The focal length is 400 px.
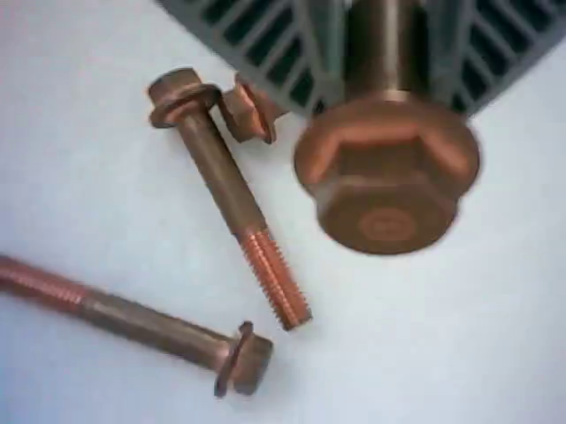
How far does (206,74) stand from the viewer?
0.731 feet

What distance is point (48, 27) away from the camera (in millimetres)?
222

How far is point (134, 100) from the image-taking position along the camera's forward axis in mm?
228

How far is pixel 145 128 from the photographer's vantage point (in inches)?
9.11

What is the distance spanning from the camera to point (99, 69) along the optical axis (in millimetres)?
225

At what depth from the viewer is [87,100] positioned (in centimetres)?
22.9

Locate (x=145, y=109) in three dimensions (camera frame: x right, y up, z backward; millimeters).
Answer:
(-73, 56, -229)

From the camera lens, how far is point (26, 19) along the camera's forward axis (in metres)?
0.22

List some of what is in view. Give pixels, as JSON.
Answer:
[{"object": "copper bolt", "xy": [385, 177]}]

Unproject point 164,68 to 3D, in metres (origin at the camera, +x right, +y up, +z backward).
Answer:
(-0.060, 0.077, -0.223)

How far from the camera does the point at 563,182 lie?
0.746 feet
